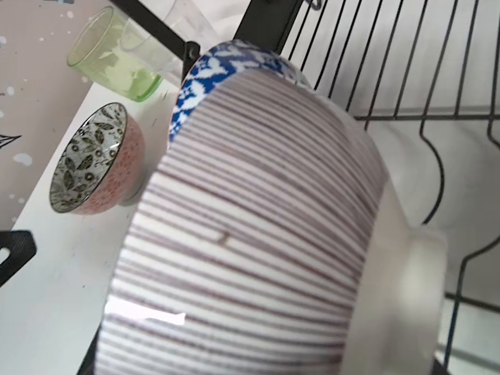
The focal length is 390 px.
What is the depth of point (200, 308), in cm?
7.1
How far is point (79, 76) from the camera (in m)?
0.703
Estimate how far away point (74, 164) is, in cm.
44.1
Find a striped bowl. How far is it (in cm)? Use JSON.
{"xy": [266, 335], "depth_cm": 7.1}
